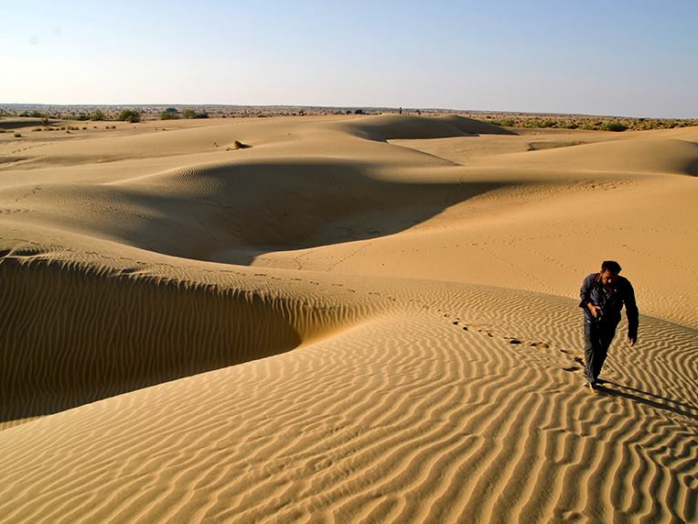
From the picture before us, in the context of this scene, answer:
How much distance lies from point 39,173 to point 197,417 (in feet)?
73.9

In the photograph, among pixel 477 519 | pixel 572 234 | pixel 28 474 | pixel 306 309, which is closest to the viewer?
pixel 477 519

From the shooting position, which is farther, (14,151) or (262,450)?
(14,151)

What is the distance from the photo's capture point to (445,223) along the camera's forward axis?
19466 millimetres

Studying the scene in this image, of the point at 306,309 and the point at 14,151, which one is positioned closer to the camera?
the point at 306,309

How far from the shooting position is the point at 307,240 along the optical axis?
1847 cm

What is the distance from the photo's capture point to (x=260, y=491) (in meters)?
3.13

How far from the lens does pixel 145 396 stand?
522 centimetres

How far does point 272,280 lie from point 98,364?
121 inches

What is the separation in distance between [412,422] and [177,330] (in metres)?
4.75

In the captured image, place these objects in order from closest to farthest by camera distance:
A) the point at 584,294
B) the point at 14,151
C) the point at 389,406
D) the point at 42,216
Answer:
the point at 389,406
the point at 584,294
the point at 42,216
the point at 14,151

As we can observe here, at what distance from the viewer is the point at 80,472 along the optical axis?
352 cm

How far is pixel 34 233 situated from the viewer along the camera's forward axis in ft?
31.9

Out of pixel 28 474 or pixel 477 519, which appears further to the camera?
pixel 28 474

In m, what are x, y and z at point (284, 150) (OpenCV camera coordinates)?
(-3.78, -6.49, 31.64)

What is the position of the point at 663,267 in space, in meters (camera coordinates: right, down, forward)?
(7.48, 0.12, 12.60)

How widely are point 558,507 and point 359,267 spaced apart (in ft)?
35.7

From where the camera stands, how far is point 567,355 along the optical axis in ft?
20.6

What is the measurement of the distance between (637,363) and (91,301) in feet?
23.8

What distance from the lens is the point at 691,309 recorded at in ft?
34.1

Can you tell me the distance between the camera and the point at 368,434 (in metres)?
3.80

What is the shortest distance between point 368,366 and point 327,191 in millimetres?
17125

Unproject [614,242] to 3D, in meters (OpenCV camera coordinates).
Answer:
(7.08, -0.53, 14.18)
